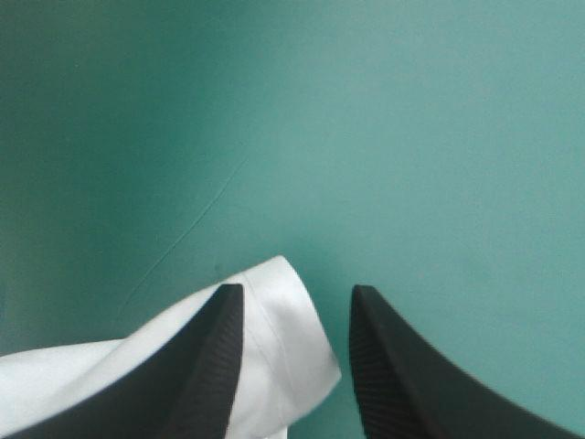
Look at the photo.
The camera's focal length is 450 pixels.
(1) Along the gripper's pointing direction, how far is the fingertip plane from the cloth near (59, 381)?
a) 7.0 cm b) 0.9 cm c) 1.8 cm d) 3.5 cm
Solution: d) 3.5 cm
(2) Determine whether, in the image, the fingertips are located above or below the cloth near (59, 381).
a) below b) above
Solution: b) above
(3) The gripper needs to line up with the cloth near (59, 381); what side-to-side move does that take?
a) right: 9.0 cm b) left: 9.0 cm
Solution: b) left: 9.0 cm
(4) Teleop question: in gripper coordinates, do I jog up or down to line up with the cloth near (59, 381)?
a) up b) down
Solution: b) down
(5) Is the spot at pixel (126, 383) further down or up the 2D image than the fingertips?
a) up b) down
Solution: b) down
